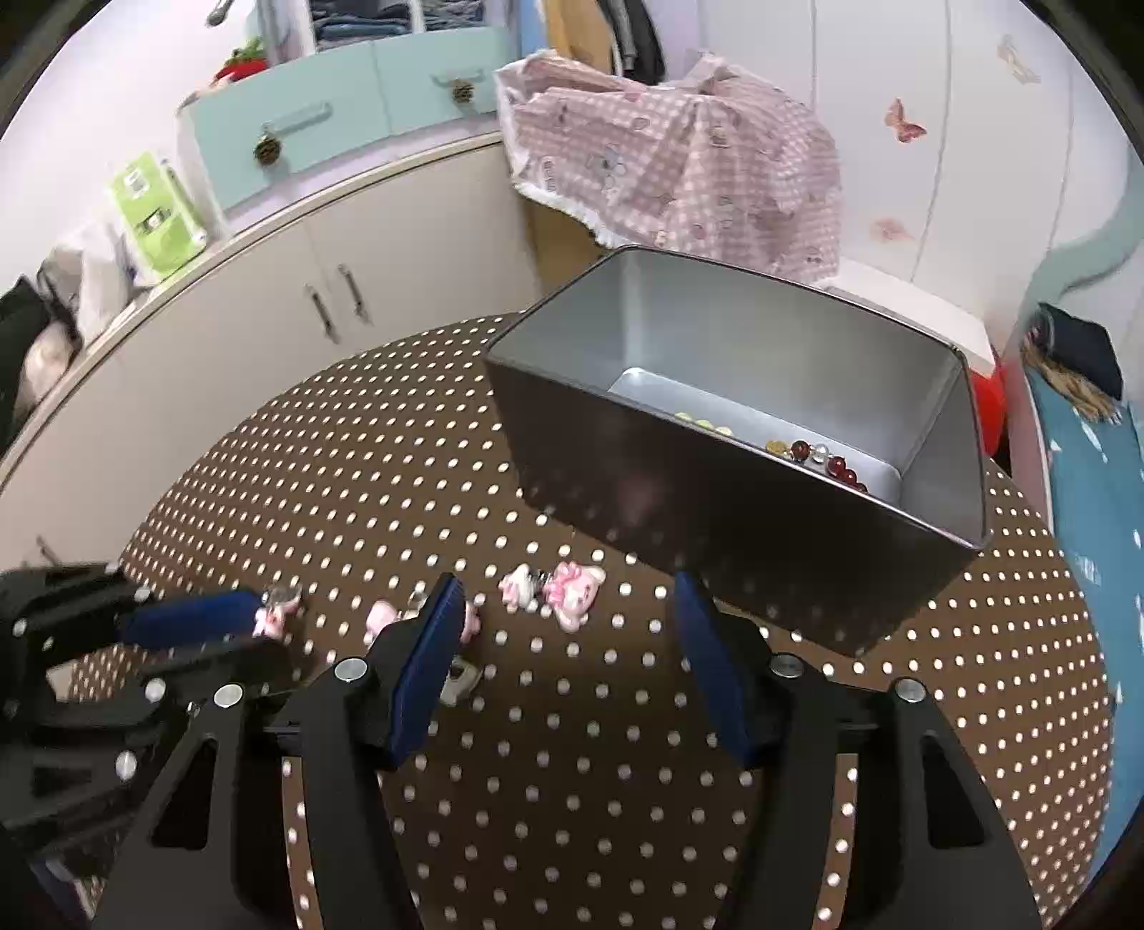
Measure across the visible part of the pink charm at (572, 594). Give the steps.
Actual size ≈ 1.6 cm
Edge pixels: (547, 582), (591, 604)
Apparent size = √((591 - 547)² + (604 - 582)²) = 49 px
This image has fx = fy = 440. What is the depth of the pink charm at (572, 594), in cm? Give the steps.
Depth = focal length × actual size / apparent size = 440 × 1.6 / 49 = 14.4 cm
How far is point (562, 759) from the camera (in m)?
0.108
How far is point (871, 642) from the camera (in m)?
0.103
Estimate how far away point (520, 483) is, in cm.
16.1
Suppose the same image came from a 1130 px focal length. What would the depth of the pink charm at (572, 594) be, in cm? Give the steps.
Depth = focal length × actual size / apparent size = 1130 × 1.6 / 49 = 36.9 cm
